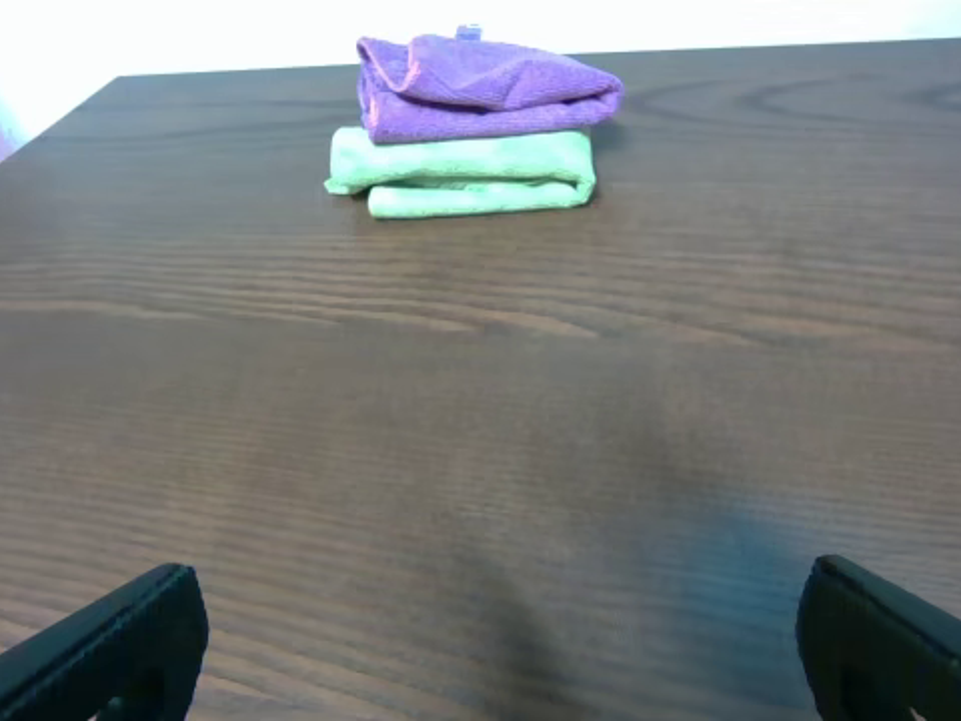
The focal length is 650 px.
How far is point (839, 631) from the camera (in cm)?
8.0
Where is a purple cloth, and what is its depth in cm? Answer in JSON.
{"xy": [451, 89], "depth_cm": 36.7}
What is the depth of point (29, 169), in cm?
53.4
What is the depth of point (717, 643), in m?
0.212
